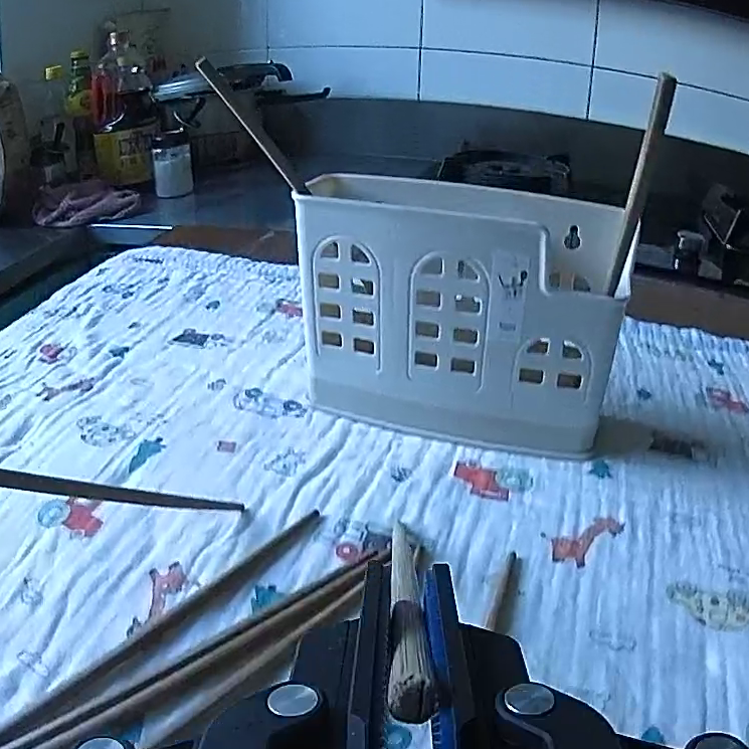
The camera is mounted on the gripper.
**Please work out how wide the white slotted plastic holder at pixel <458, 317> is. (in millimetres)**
183 millimetres

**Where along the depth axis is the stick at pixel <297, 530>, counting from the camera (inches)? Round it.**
12 inches

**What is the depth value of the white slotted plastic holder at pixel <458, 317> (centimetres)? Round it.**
34 centimetres

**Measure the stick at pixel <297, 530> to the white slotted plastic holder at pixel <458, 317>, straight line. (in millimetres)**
143 millimetres

